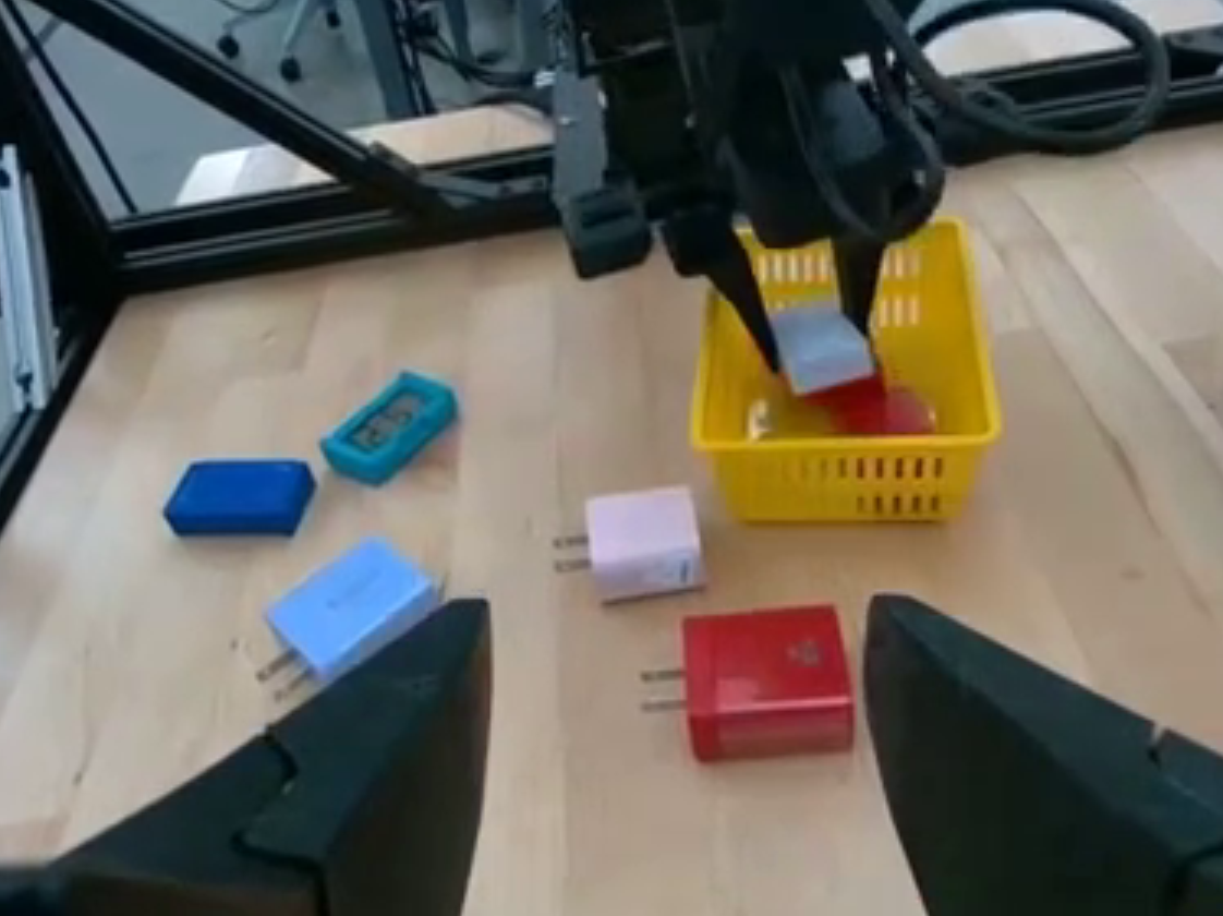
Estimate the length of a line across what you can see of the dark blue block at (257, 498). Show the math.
True span ≈ 6.7 cm
Edge pixels: (171, 498), (309, 498)
Apparent span = 309 - 171 = 138 px
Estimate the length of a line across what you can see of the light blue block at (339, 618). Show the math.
True span ≈ 5.4 cm
Edge pixels: (296, 653), (408, 563)
Apparent span = sqrt((408 - 296)^2 + (653 - 563)^2) = 144 px
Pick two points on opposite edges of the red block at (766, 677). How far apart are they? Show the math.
True span ≈ 4.8 cm
Edge pixels: (761, 614), (773, 754)
Apparent span = sqrt((773 - 761)^2 + (754 - 614)^2) = 141 px
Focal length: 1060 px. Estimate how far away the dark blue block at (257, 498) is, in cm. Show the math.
Depth = focal length * true span / apparent span = 1060 * 6.7 / 138 = 51.5 cm
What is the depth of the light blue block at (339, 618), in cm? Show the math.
Depth = focal length * true span / apparent span = 1060 * 5.4 / 144 = 39.8 cm
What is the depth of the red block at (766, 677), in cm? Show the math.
Depth = focal length * true span / apparent span = 1060 * 4.8 / 141 = 36.1 cm
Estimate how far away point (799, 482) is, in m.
0.414
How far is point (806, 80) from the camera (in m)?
0.351
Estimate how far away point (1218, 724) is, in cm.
34.5
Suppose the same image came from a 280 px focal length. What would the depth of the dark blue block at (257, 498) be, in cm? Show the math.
Depth = focal length * true span / apparent span = 280 * 6.7 / 138 = 13.6 cm
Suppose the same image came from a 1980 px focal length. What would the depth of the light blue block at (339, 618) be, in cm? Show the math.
Depth = focal length * true span / apparent span = 1980 * 5.4 / 144 = 74.2 cm
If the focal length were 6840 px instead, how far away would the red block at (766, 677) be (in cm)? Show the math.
Depth = focal length * true span / apparent span = 6840 * 4.8 / 141 = 232.9 cm
